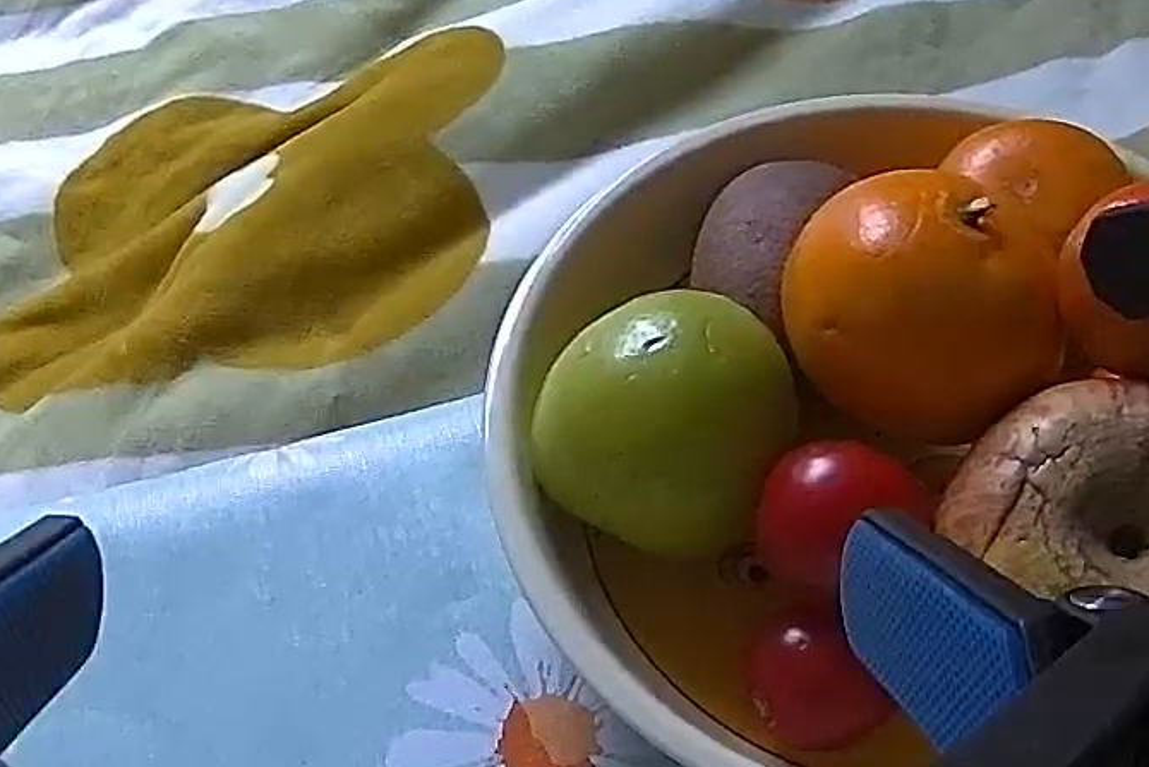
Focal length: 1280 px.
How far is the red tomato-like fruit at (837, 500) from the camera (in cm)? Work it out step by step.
Physical size ≈ 3.1 cm
Edge pixels: (760, 562), (890, 458)
Apparent size = √((890 − 760)² + (562 − 458)²) = 166 px
Depth = focal length × physical size / apparent size = 1280 × 3.1 / 166 = 23.9 cm
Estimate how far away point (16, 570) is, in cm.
12.6
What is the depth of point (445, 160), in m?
0.614
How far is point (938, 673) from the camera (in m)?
0.118
